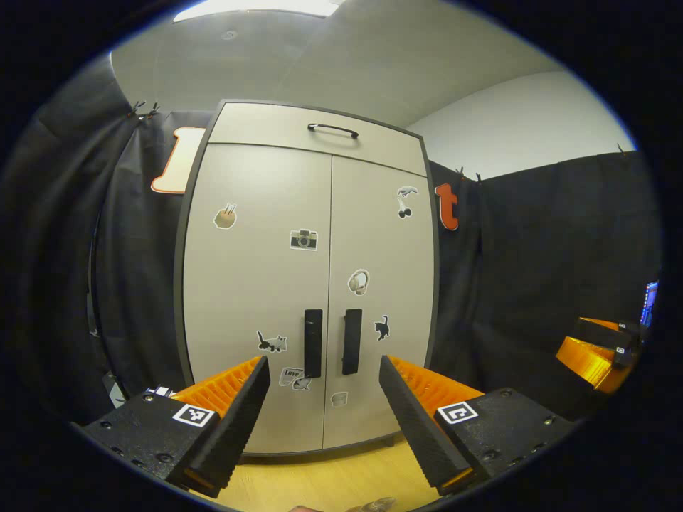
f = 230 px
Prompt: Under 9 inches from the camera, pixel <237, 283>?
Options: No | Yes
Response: No

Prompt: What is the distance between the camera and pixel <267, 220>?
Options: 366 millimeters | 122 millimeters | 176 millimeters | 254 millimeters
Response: 366 millimeters

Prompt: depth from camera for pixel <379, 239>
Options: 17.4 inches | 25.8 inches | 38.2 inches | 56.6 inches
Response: 17.4 inches

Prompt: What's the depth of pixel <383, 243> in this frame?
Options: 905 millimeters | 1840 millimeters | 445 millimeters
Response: 445 millimeters

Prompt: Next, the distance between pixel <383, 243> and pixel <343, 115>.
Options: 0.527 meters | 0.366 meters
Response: 0.366 meters

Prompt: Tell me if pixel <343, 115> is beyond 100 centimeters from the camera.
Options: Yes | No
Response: No

